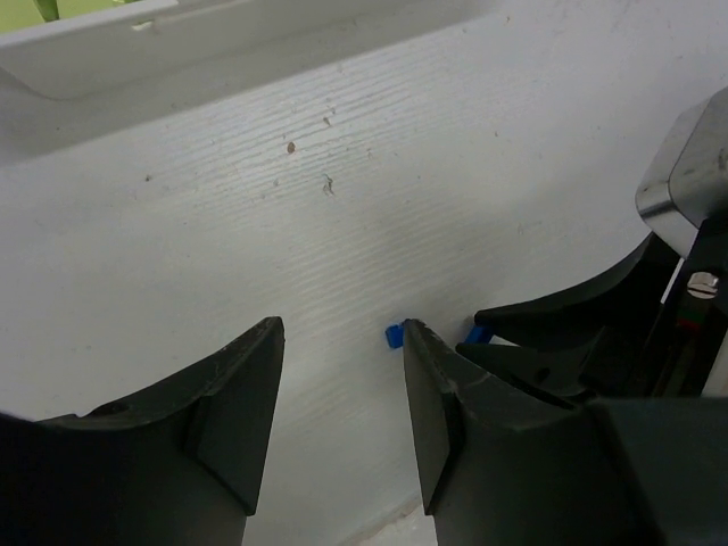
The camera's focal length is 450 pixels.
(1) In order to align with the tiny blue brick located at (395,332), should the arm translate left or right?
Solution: right
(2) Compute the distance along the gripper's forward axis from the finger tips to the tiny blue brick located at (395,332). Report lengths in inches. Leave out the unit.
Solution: 1.8
